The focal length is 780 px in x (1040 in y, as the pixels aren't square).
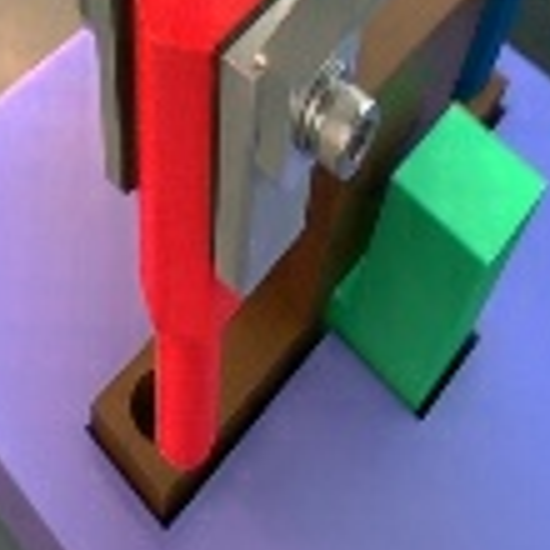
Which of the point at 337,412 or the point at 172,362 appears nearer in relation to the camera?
the point at 172,362

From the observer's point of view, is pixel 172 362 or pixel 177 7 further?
pixel 172 362

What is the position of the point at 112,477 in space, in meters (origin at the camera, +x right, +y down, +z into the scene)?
(-0.046, 0.043, 0.216)

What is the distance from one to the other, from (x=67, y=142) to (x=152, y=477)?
0.105m

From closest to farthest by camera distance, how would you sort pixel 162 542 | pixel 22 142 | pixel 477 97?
pixel 162 542 < pixel 22 142 < pixel 477 97

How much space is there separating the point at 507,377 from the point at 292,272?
76 millimetres

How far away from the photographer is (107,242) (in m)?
0.253

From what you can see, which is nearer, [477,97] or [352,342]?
[352,342]

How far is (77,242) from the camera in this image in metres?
0.251

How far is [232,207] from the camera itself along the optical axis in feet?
0.441

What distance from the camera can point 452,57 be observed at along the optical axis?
0.730 feet

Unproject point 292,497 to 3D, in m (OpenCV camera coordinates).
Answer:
(0.005, 0.048, 0.223)

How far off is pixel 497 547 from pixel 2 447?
14.3 cm

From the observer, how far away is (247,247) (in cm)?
13.8

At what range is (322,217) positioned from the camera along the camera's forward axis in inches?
8.35

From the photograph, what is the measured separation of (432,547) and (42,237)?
0.140 meters

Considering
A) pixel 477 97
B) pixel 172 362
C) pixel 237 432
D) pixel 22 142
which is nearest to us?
pixel 172 362

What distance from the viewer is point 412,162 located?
0.699 ft

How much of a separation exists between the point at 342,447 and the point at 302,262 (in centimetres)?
4.3

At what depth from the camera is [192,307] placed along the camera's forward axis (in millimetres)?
158

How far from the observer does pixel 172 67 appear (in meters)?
0.124

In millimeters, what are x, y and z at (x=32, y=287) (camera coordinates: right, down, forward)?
(-77, 3, 240)

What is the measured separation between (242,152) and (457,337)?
0.399ft
